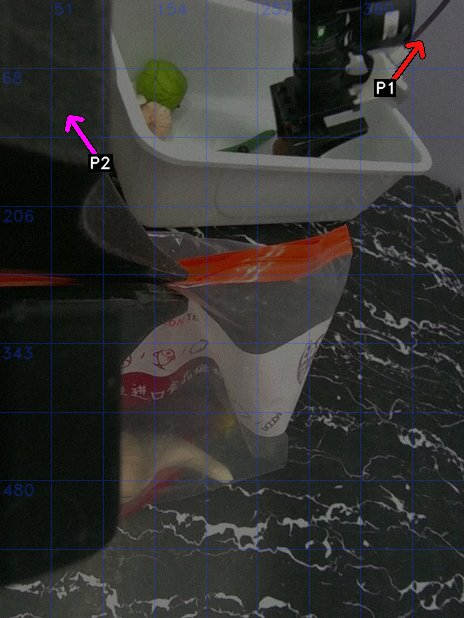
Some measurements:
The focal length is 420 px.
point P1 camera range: 69 centimeters
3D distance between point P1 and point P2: 84 centimeters
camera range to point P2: 3 centimeters
